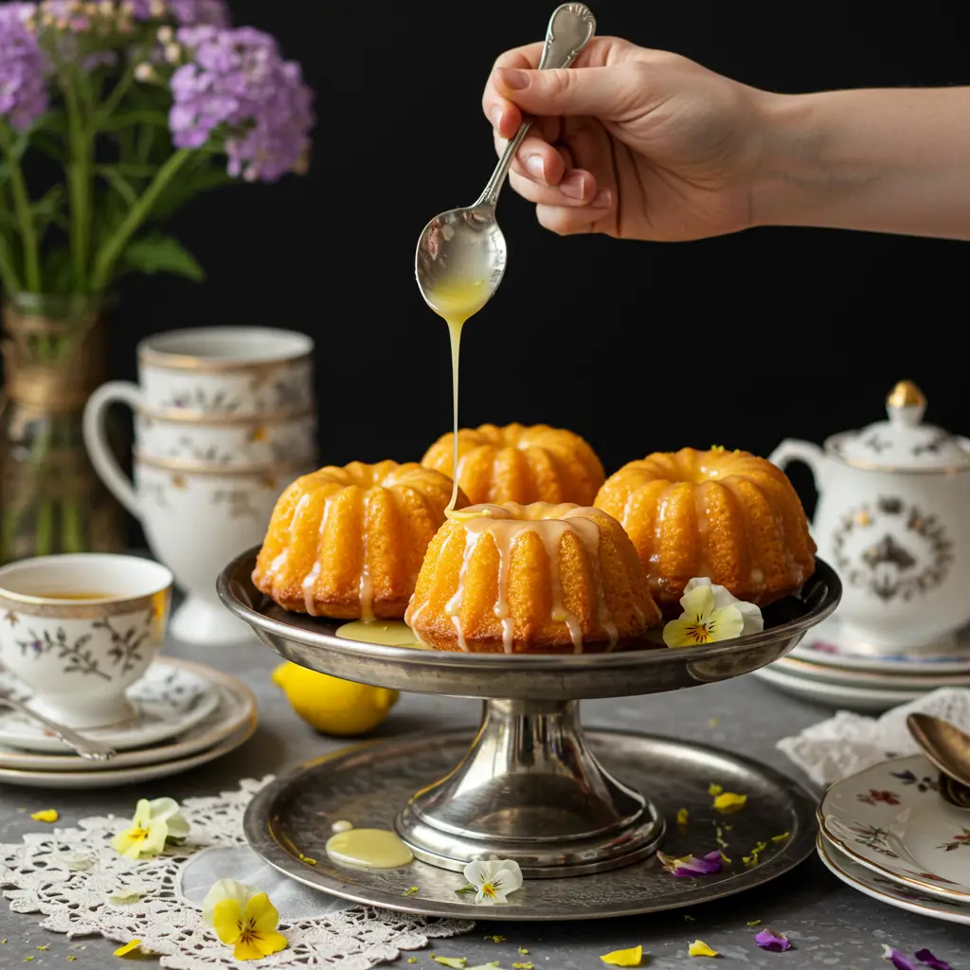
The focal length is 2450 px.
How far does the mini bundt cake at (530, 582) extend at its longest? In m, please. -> 0.097 m
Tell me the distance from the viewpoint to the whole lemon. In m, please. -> 1.262 m
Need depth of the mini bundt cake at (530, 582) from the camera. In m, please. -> 1.035 m
